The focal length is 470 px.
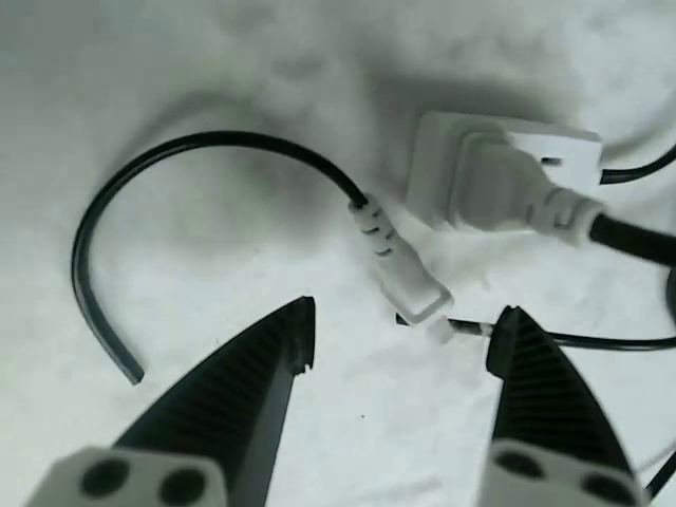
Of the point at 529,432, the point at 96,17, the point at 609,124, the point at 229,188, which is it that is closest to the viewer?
the point at 529,432

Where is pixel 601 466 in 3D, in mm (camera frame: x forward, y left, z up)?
(76, -41, -34)

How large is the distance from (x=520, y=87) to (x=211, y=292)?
0.361 feet

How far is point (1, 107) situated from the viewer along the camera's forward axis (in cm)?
10.6

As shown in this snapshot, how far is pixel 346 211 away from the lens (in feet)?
0.464

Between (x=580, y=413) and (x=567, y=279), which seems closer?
(x=580, y=413)

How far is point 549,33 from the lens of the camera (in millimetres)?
141

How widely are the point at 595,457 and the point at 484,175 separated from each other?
66 millimetres

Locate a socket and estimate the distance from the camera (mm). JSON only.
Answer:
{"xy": [576, 143], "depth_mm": 136}

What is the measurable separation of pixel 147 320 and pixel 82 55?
69 mm

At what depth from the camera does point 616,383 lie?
0.209m

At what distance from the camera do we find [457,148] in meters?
0.126

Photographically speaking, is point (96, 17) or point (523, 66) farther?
point (523, 66)

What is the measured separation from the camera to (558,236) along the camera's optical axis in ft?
0.325

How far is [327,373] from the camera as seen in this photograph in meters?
0.160

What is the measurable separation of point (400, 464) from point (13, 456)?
0.425ft

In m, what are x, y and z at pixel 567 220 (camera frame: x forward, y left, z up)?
(0.096, -0.044, 0.007)

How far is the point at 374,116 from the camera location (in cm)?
13.4
